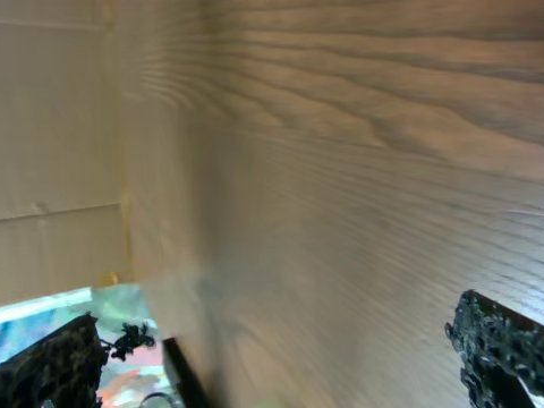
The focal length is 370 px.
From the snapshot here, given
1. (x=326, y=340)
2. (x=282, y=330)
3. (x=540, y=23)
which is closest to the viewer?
(x=540, y=23)

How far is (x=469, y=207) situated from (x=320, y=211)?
93 mm

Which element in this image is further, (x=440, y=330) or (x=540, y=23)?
(x=440, y=330)

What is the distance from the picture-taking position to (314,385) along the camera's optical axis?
0.821 feet

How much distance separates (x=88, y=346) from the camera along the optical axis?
0.297ft

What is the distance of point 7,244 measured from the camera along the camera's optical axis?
76.6 centimetres

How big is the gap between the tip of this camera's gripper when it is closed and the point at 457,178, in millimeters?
98

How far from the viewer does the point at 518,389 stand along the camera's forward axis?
77 millimetres

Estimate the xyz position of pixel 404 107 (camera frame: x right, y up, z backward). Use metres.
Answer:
(0.057, 0.042, -0.159)

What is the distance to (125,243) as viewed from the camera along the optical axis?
895 mm

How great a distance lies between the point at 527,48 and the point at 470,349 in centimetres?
9.4

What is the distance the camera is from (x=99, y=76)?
0.753 m

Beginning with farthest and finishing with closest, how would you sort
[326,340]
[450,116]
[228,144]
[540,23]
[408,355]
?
[228,144] → [326,340] → [408,355] → [450,116] → [540,23]

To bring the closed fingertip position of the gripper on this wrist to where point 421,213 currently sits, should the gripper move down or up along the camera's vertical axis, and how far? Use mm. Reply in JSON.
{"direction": "up", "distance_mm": 30}

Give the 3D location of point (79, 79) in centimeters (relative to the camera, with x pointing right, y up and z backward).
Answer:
(-39.5, 25.5, -74.0)

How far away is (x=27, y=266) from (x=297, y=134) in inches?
32.21

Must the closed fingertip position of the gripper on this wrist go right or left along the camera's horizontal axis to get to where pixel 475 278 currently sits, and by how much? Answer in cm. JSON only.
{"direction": "right", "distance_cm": 8.0}

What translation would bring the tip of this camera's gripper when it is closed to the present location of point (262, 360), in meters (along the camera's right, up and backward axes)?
(-0.006, -0.102, -0.225)

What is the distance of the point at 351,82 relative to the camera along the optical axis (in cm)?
18.4

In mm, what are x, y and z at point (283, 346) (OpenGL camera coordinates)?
(9, -108, -280)

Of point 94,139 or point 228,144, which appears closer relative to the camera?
point 228,144

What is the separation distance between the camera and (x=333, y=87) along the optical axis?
7.69 inches

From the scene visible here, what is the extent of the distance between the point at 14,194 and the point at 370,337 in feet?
2.649

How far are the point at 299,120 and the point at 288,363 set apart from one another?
17.9 centimetres

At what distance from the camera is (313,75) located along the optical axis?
20.9cm

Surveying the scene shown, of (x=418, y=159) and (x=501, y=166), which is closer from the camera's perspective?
(x=501, y=166)

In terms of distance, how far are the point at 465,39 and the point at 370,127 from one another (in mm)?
55
